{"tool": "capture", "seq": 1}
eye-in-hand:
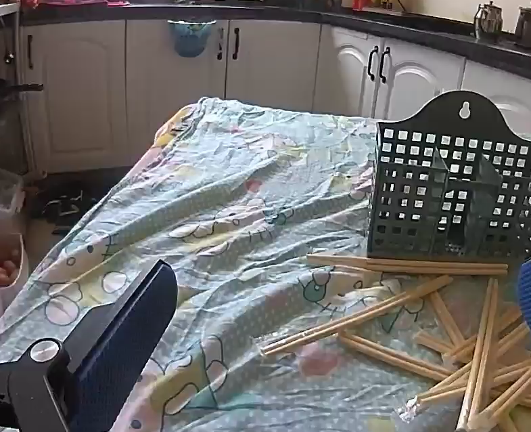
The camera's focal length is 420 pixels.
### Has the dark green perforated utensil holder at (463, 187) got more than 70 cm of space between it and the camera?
No.

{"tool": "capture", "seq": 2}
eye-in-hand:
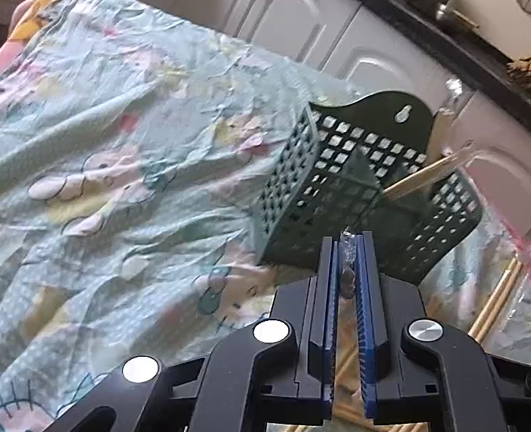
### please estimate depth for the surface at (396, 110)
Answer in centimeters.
Roughly 34.7 cm.

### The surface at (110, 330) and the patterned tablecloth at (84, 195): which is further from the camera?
The farther one is the patterned tablecloth at (84, 195).

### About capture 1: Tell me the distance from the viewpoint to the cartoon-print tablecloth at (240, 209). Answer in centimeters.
About 47.6 cm.

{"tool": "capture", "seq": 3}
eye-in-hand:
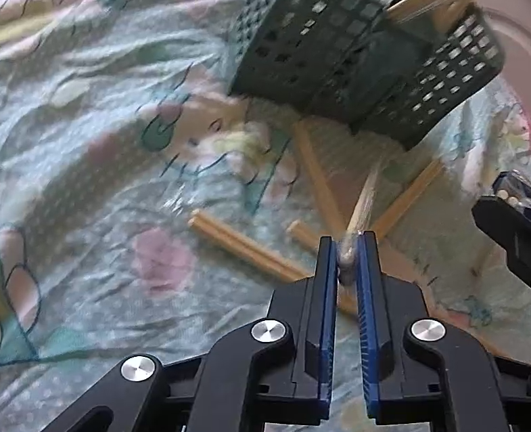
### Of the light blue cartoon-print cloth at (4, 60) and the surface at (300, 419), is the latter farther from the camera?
No.

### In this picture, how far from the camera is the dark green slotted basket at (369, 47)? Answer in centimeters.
The camera is 24.8 cm from the dark green slotted basket at (369, 47).

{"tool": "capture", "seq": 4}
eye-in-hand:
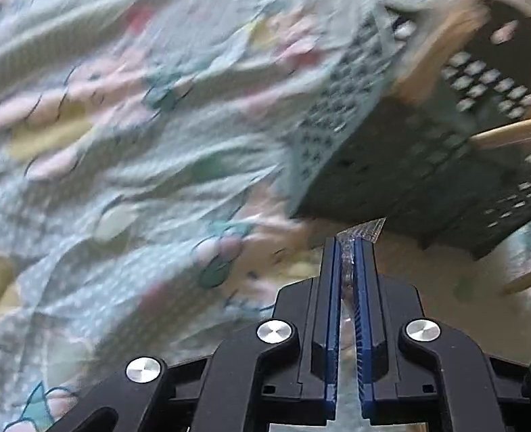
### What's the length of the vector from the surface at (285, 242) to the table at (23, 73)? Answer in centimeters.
Around 20.0 cm.

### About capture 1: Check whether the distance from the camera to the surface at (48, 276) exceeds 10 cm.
Yes.

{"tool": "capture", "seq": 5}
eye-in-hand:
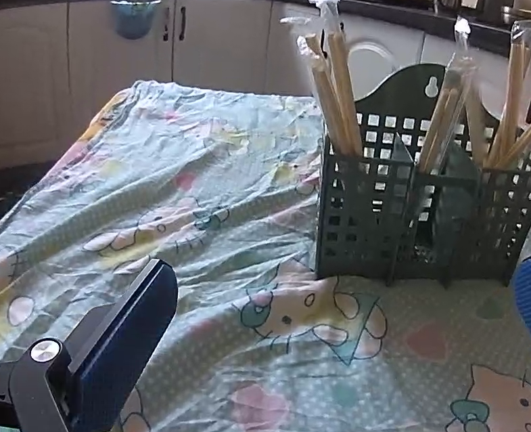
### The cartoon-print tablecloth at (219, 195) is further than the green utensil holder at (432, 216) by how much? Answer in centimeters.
The cartoon-print tablecloth at (219, 195) sits 12.1 cm further back.

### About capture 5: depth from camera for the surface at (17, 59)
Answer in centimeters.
122.9 cm.

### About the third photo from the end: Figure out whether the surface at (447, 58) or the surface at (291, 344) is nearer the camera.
The surface at (291, 344) is closer.

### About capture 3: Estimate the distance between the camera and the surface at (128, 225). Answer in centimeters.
Close to 20.1 cm.

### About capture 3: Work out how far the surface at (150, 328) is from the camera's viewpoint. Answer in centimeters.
Close to 18.3 cm.

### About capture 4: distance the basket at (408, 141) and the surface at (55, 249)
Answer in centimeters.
~19.1 cm

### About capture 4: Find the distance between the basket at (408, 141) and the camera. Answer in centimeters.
Its depth is about 20.5 cm.

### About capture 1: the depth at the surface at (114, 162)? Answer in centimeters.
Roughly 163.8 cm from the viewpoint.

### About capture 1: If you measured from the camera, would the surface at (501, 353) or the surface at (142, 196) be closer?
Looks like the surface at (501, 353).

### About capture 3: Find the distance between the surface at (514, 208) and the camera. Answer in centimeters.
Close to 13.6 cm.

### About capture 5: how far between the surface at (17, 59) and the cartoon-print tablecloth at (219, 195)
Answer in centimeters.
~127.3 cm

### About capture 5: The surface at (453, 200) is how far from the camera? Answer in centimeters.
It's about 28.3 cm away.

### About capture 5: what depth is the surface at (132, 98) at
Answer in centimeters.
About 65.2 cm.

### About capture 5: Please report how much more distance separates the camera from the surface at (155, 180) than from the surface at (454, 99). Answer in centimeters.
The gap is 22.0 cm.

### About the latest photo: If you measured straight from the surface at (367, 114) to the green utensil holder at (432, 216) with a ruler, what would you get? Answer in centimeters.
I'd say 9.9 cm.

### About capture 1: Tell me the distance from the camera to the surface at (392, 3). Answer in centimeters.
It's roughly 182.9 cm from the lens.

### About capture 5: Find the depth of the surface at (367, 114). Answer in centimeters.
Looks like 32.7 cm.

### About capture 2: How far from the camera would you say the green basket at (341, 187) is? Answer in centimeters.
About 30.8 cm from the camera.

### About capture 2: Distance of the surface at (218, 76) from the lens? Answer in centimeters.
Roughly 56.2 cm from the viewpoint.

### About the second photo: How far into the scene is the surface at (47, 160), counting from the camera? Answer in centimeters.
The camera is 31.8 cm from the surface at (47, 160).

